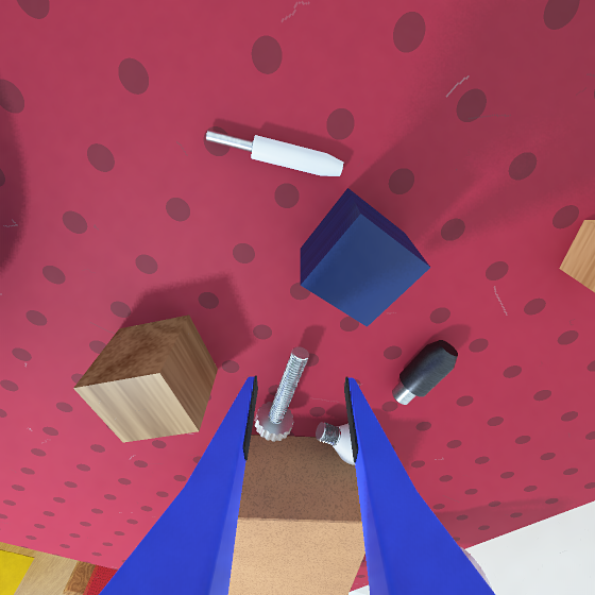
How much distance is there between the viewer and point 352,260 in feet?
0.372

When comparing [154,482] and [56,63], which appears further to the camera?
[154,482]

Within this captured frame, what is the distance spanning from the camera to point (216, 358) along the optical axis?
0.612ft

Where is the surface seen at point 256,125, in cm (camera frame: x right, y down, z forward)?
(-1.6, -6.6, 12.0)

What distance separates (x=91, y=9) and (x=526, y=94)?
15.2cm

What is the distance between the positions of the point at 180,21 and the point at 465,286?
0.524 feet

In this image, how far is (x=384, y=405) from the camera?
20.8 cm

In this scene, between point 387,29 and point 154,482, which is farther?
point 154,482

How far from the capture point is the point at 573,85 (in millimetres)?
113

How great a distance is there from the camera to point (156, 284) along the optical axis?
0.159 m

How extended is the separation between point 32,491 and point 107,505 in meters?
0.063

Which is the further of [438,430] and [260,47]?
[438,430]

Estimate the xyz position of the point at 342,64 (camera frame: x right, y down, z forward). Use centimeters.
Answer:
(1.6, -8.1, 11.0)

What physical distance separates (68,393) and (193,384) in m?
0.108

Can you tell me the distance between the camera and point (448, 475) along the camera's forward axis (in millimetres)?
255

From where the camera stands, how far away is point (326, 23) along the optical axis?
0.104 m

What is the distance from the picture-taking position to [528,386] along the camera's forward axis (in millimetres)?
197
